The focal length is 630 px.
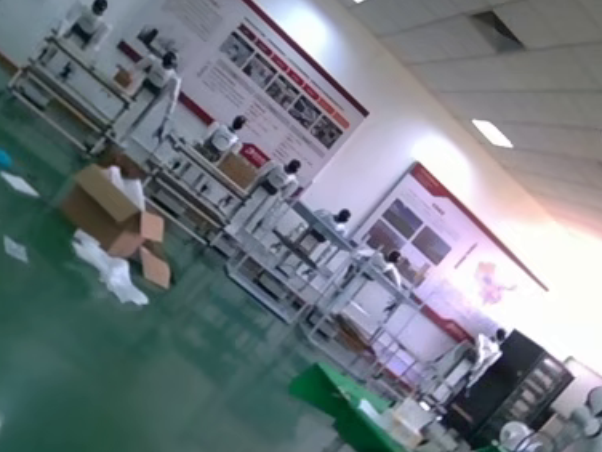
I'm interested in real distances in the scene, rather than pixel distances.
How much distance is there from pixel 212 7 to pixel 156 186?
98.46 inches

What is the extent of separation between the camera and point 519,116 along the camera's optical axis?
7.556 m

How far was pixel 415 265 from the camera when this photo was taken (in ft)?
27.617

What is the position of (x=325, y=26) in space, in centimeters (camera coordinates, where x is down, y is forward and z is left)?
(-251.4, 801.8, -30.8)

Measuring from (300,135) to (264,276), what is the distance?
6.220 feet

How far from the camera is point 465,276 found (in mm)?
8574

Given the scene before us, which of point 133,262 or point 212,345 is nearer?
point 212,345

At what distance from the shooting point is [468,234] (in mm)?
8532

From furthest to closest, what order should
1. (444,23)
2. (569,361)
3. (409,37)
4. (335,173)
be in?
(569,361) > (335,173) > (409,37) > (444,23)

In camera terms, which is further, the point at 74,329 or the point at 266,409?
the point at 266,409

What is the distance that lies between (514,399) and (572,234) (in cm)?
248.1

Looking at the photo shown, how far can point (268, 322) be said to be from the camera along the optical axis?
6.172 m

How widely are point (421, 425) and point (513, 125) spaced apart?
6.105m

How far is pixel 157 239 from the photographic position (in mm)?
4479

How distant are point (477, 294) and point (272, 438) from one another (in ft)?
18.333

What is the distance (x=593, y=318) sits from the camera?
358.06 inches

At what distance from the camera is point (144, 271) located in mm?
4570

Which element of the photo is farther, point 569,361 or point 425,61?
point 569,361

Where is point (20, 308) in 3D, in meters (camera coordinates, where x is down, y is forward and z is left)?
(0.375, 2.798, 1.277)

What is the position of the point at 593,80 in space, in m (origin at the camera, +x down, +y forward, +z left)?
(-1.310, 5.777, -2.644)

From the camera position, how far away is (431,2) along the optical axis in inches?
259.58

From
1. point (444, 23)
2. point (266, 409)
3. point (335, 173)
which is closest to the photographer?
point (266, 409)

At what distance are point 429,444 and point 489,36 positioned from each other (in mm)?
4918
